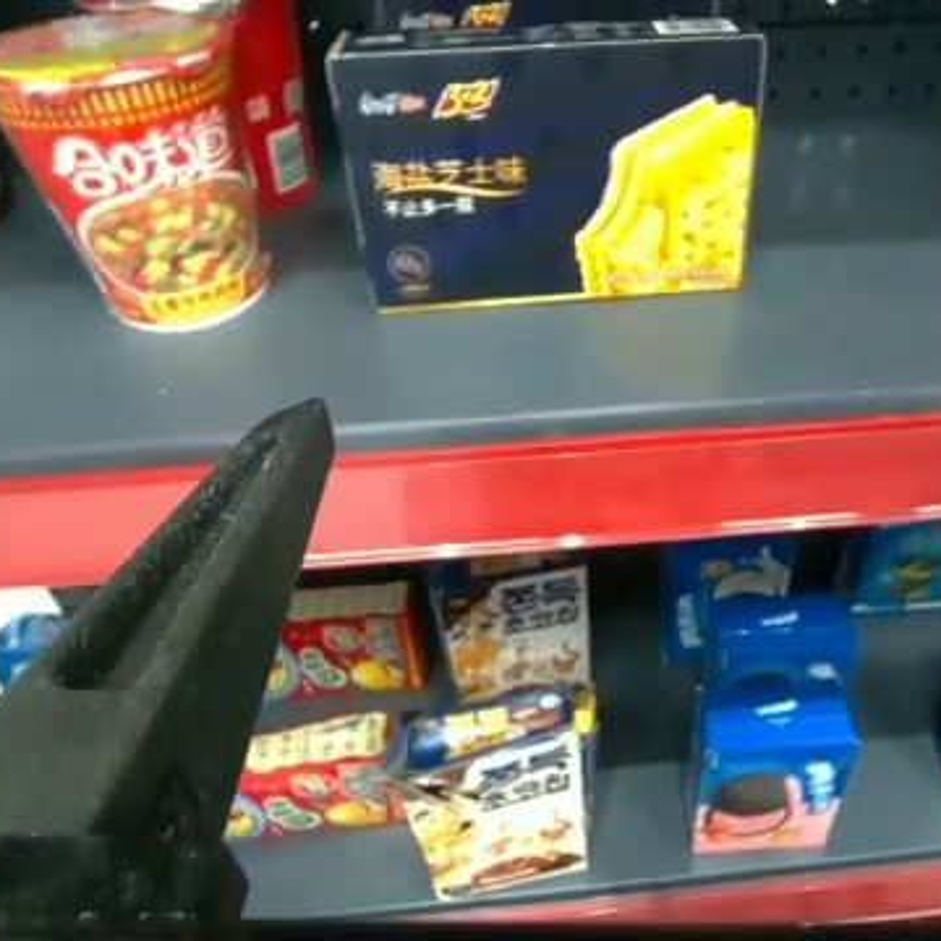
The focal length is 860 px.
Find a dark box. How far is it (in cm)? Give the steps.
Position in the image: (542, 158)
Edges: (346, 164), (758, 138)
Span in pixels = √((758 - 346)² + (164 - 138)²) = 413 px
Real span ≈ 15.8 cm
Depth = focal length · real span / span in pixels = 860 · 15.8 / 413 = 32.9 cm
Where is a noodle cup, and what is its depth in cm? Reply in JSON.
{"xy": [139, 145], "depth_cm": 30.0}
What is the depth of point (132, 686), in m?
0.080
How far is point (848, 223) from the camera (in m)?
0.428
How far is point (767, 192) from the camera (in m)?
0.455
